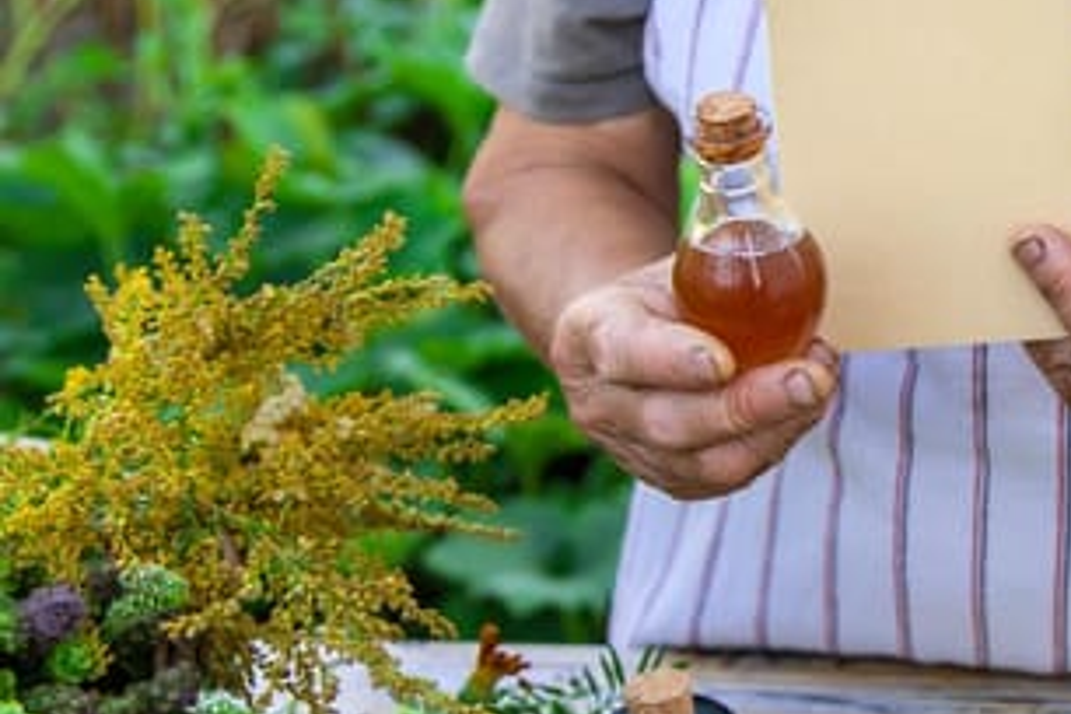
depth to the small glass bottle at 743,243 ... 1.4 meters
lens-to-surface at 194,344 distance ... 1.4 meters
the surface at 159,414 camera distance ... 1.4 meters
